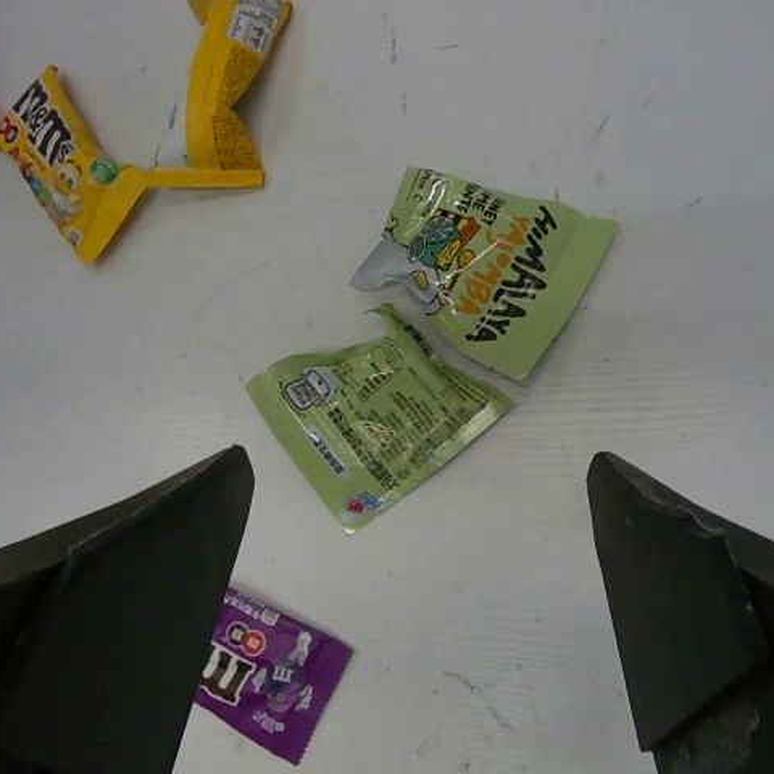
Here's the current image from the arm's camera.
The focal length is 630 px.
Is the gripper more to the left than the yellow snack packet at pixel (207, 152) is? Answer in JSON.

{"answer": false}

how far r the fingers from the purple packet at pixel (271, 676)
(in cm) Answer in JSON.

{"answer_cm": 20.6}

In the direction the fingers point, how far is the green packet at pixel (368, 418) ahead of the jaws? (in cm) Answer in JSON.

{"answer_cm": 10.0}

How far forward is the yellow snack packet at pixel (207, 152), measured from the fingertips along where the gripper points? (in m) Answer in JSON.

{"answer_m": 0.241}

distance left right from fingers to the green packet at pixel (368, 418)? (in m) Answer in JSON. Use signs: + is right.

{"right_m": -0.031}

